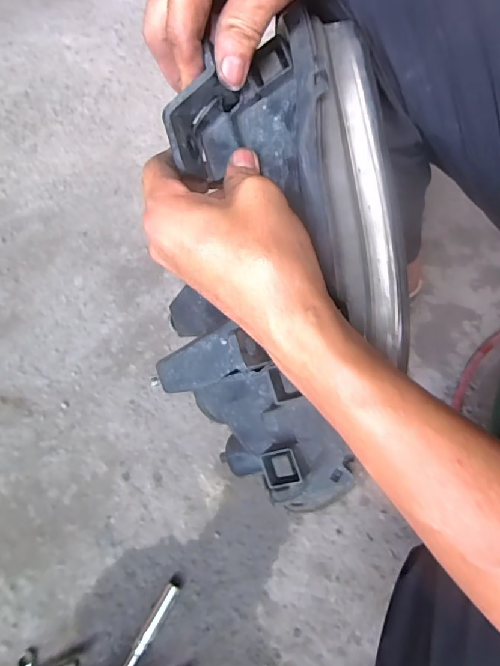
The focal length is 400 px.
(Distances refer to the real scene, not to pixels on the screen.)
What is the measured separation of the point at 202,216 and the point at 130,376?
0.452m

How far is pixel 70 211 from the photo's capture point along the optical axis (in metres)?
0.735

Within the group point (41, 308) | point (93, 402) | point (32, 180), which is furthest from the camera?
point (32, 180)

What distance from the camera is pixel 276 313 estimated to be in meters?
0.197

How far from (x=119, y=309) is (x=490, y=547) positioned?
0.589m

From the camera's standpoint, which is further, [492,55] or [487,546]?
[492,55]

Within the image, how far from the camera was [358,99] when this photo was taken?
231 millimetres

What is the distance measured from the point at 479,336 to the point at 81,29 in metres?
1.133

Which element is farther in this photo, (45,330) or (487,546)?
(45,330)

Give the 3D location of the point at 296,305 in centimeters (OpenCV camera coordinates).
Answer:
(2.4, -1.6, 19.3)

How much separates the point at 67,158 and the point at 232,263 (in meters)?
0.746

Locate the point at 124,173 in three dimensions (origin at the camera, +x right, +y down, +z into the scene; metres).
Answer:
(-0.233, -0.312, 0.755)

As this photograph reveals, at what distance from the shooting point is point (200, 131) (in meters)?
0.253

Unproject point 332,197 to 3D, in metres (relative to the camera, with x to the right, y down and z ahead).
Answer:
(0.049, -0.083, 0.227)

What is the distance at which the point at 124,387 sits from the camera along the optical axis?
23.93 inches

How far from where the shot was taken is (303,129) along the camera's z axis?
22.1cm

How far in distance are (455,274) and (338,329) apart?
0.549 m

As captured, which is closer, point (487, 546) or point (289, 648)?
point (487, 546)

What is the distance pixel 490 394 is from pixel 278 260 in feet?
1.651

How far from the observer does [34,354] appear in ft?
2.091

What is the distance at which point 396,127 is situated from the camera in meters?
0.290

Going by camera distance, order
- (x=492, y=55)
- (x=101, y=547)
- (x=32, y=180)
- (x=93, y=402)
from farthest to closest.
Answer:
(x=32, y=180)
(x=93, y=402)
(x=101, y=547)
(x=492, y=55)

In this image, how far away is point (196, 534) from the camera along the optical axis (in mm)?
529
